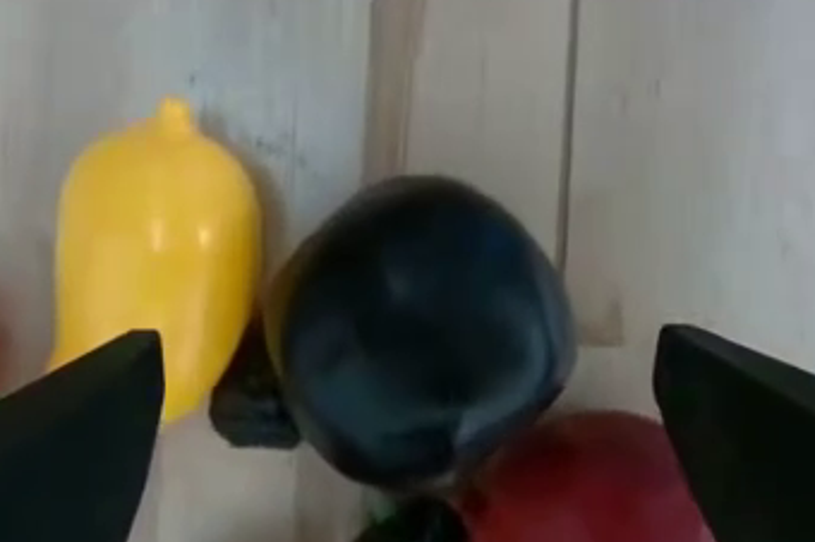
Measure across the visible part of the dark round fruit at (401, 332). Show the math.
Actual span ≈ 4.8 cm
Edge pixels: (319, 229), (495, 450)
Span in pixels = √((495 - 319)² + (450 - 229)²) = 283 px
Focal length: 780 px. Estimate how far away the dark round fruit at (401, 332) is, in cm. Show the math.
Depth = focal length × actual span / span in pixels = 780 × 4.8 / 283 = 13.2 cm
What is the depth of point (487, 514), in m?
0.156
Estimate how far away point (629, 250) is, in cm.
17.4
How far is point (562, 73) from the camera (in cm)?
17.1
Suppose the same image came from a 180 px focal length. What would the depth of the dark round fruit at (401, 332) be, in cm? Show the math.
Depth = focal length × actual span / span in pixels = 180 × 4.8 / 283 = 3.1 cm
